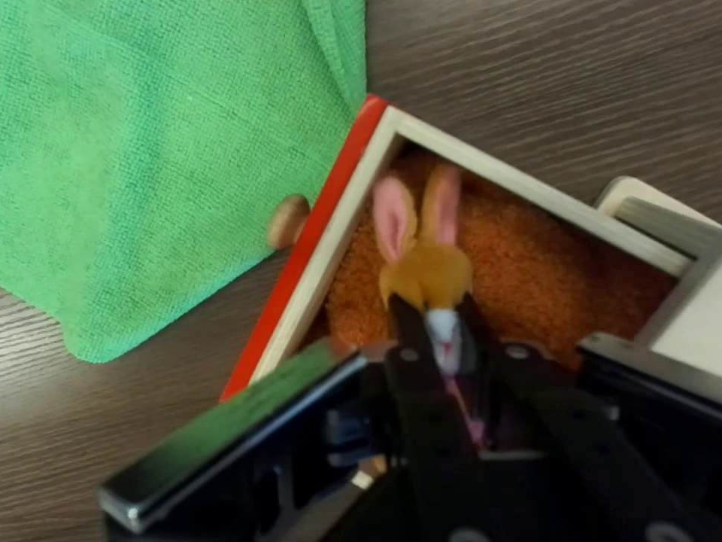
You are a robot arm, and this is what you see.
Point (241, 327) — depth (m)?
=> It's 0.281 m away.
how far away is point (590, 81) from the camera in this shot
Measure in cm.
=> I'd say 23.1 cm.
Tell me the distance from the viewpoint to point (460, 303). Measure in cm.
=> Depth: 16.1 cm.
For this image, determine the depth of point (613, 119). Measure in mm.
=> I'd say 234 mm.
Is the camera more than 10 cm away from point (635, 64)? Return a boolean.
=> True
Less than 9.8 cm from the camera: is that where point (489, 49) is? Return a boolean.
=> False
